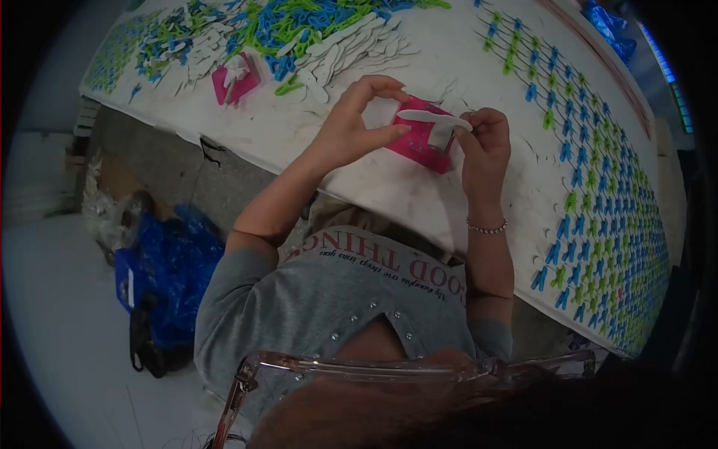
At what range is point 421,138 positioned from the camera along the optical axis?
328 mm

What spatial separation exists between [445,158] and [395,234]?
18.6cm

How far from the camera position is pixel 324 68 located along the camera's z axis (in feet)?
1.106

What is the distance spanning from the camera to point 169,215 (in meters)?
1.167

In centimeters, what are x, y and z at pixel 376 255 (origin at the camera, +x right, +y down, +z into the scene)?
(2.5, 2.9, 26.5)

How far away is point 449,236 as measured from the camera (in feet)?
1.229

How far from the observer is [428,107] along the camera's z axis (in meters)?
0.320

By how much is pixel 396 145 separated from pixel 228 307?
32.1 centimetres

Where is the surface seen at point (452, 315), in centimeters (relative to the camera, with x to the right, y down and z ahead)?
(11.9, 10.3, 24.7)

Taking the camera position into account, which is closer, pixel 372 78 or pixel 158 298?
pixel 372 78

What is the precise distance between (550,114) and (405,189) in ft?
1.265

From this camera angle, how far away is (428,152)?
1.107ft

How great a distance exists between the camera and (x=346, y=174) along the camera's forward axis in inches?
14.96

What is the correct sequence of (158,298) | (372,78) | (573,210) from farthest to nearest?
(158,298) > (573,210) > (372,78)

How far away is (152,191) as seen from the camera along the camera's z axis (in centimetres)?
123.9

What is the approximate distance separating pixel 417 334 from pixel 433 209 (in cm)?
22.5

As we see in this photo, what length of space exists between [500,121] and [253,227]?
1.177 feet

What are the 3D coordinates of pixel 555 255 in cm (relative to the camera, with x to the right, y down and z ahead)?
(42.1, 5.2, 34.1)

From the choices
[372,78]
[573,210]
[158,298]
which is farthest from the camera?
[158,298]

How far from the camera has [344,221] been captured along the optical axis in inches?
18.18

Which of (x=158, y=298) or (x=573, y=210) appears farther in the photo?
(x=158, y=298)

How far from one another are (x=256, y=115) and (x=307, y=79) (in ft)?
0.390
